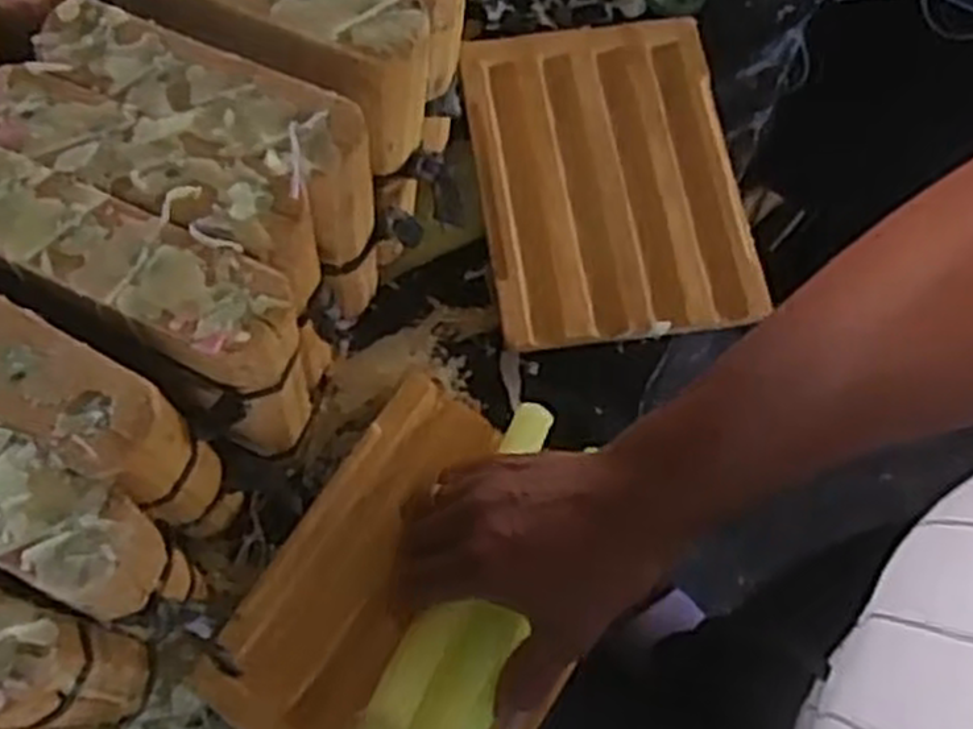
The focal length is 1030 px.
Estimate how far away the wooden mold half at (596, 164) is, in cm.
66.8
